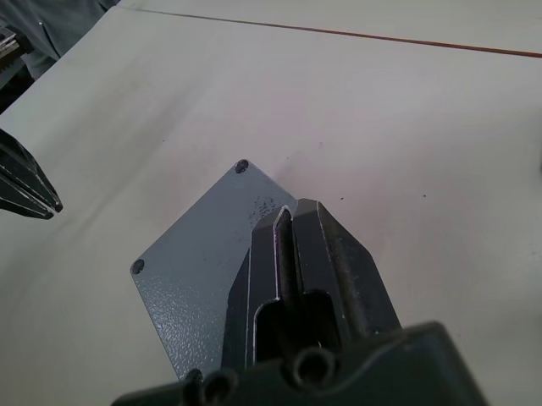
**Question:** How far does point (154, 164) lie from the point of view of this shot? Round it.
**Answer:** Approximately 0.25 metres.

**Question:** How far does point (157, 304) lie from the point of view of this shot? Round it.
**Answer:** Approximately 0.12 metres.

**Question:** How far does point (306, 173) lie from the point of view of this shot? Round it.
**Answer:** Approximately 0.20 metres.

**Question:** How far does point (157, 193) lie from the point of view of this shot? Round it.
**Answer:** Approximately 0.23 metres.

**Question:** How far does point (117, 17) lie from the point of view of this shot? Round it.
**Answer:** Approximately 0.45 metres.

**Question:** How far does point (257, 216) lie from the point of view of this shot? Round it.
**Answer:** Approximately 0.13 metres.

